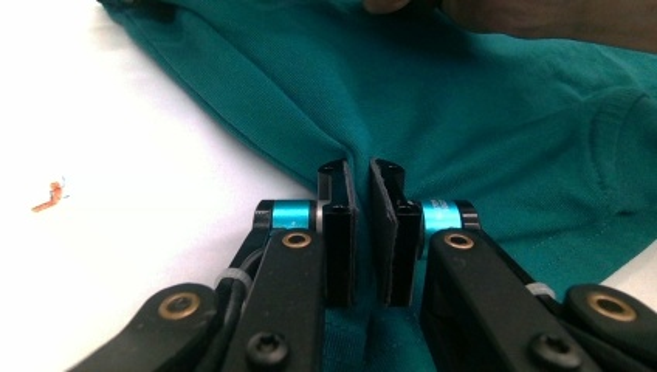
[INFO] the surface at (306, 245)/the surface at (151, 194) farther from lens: the surface at (151, 194)
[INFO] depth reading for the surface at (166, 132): 125 mm
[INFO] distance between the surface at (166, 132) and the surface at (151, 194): 27 mm
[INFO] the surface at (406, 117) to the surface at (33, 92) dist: 144 mm
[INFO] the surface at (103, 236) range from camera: 101 mm
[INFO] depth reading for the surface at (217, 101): 114 mm
